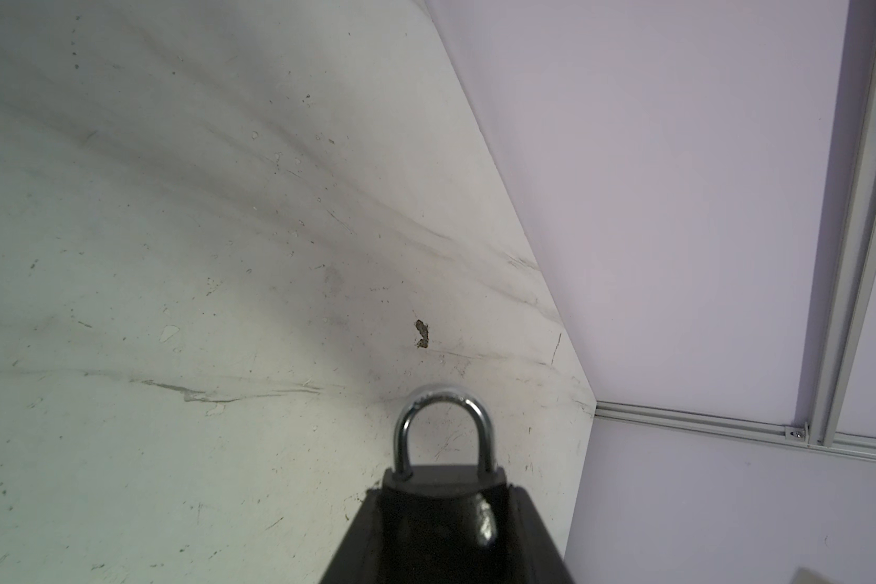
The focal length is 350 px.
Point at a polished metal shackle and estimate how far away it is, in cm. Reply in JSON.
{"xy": [431, 394], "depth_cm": 8.9}
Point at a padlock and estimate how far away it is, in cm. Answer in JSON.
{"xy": [441, 503], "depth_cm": 8.1}
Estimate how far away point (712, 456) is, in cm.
72.9
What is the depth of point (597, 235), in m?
0.56
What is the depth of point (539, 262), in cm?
64.5
